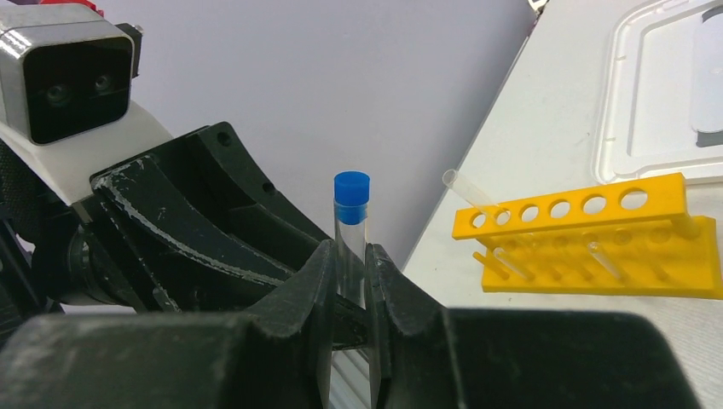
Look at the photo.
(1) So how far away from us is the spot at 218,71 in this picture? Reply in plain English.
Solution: In this image, the depth of the spot at 218,71 is roughly 19.2 inches.
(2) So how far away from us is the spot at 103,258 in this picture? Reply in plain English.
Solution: In this image, the depth of the spot at 103,258 is roughly 5.9 inches.
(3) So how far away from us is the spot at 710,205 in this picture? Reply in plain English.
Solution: In this image, the depth of the spot at 710,205 is roughly 13.9 inches.
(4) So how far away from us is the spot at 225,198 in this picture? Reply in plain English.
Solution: In this image, the depth of the spot at 225,198 is roughly 6.7 inches.
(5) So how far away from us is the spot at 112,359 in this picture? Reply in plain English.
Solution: In this image, the depth of the spot at 112,359 is roughly 1.2 inches.
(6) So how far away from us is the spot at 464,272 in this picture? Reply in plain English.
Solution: In this image, the depth of the spot at 464,272 is roughly 21.1 inches.
